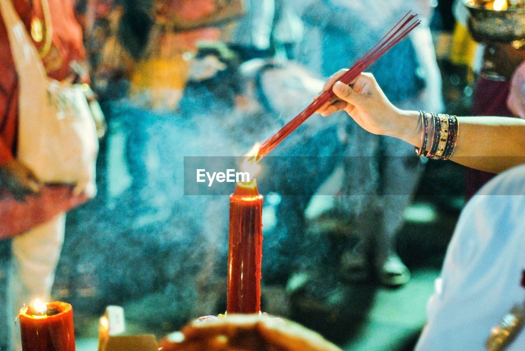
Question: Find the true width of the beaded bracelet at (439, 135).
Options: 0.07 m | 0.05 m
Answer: 0.07 m

